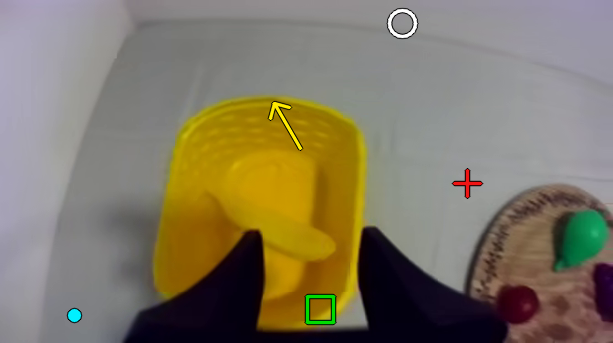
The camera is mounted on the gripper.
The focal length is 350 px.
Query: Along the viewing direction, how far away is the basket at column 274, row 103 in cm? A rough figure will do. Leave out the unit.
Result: 36
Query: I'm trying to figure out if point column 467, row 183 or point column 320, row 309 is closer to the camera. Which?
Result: point column 320, row 309
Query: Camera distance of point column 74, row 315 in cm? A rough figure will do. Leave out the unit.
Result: 39
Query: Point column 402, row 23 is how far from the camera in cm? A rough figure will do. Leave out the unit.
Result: 51
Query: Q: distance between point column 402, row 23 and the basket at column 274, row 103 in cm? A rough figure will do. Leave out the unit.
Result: 29
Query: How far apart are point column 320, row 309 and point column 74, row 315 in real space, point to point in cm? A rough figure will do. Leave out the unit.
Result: 36
